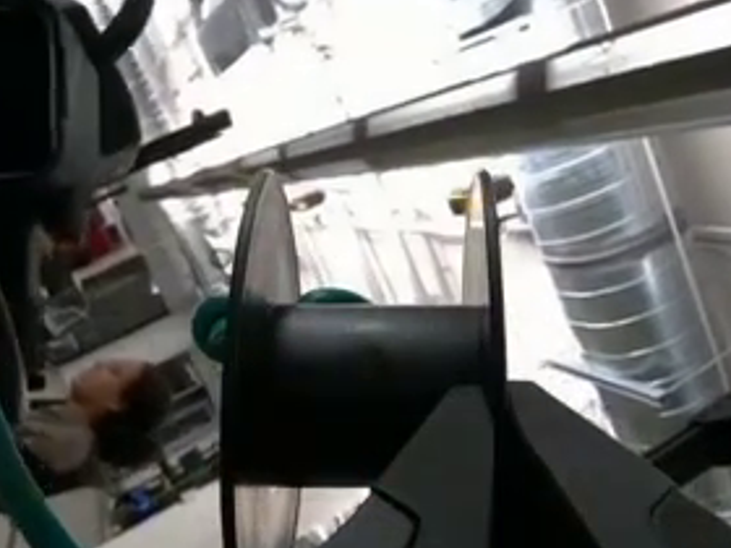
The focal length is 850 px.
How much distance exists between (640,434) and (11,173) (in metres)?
3.059

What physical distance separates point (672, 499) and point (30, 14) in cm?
18.0

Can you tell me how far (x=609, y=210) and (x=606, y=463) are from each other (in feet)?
9.110

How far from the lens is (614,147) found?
2.691 metres

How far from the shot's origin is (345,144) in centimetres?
337.7

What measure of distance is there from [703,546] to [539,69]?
2005 millimetres

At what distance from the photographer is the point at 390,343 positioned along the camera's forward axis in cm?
12.0

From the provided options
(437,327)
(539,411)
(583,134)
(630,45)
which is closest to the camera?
(539,411)

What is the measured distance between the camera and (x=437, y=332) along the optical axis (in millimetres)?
120

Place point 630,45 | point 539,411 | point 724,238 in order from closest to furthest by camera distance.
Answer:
point 539,411 < point 630,45 < point 724,238

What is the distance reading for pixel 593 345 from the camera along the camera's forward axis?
2964 millimetres

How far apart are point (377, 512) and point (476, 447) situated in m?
0.016

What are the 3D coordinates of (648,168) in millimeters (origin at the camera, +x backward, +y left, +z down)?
(-2755, -940, -350)

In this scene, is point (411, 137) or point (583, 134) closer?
point (583, 134)

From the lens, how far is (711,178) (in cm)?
265.3

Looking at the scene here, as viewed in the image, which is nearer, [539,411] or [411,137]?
[539,411]

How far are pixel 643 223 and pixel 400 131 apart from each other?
2.823 feet

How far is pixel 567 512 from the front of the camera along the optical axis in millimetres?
70

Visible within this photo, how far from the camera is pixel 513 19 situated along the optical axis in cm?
263.3

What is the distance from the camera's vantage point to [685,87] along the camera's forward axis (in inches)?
57.45

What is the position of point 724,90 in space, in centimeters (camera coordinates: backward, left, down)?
(-137.1, -59.6, -30.6)

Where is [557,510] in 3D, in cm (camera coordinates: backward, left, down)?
(-7.2, -1.7, 2.0)
